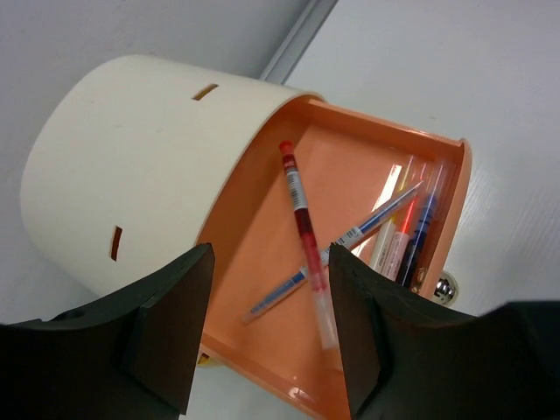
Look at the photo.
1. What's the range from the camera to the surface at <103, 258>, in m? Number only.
0.219
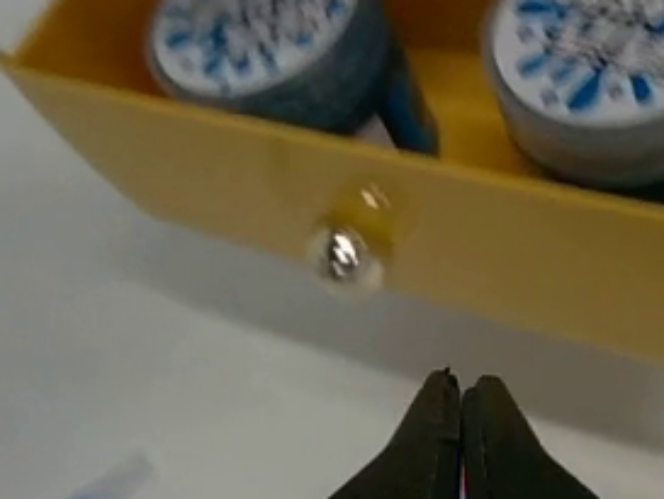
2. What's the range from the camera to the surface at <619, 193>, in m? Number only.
0.214
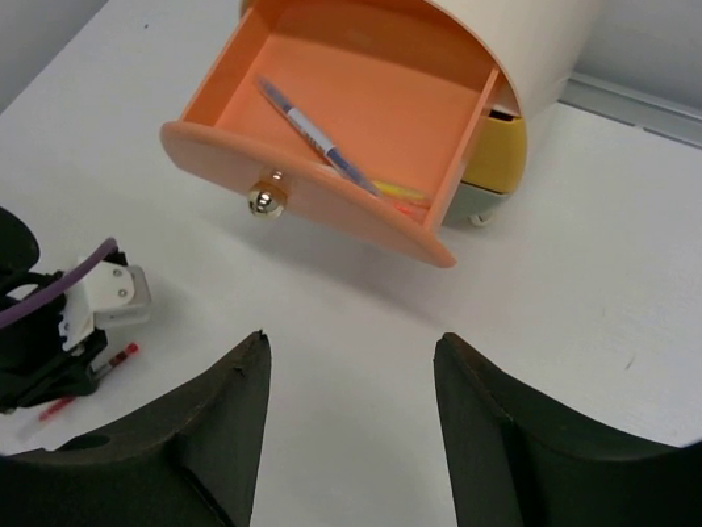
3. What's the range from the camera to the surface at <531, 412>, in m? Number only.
0.086
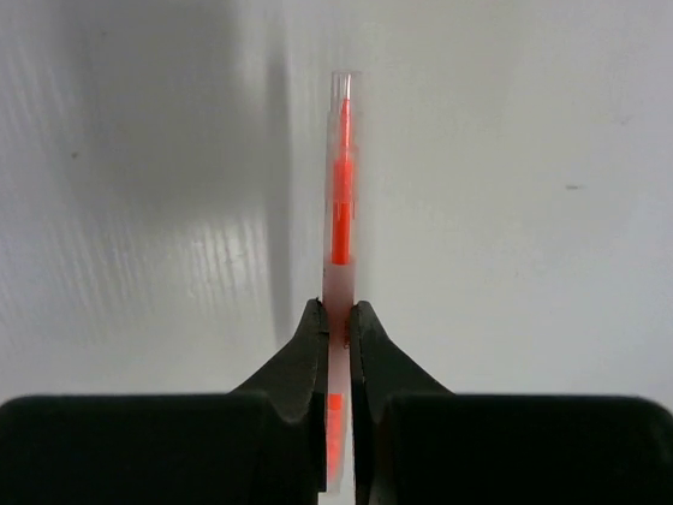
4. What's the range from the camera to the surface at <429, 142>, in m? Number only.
0.223
